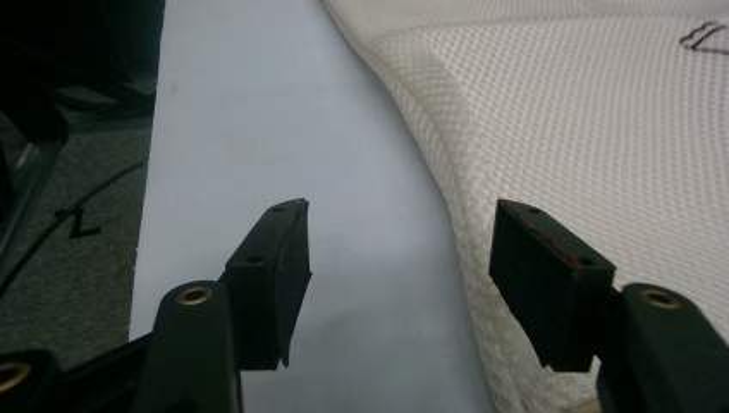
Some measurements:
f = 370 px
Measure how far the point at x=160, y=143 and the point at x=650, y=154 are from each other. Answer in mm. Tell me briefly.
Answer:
It comes to 239mm.
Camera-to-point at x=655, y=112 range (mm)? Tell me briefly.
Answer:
Roughly 198mm.
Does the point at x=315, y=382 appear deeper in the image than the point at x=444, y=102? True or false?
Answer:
False
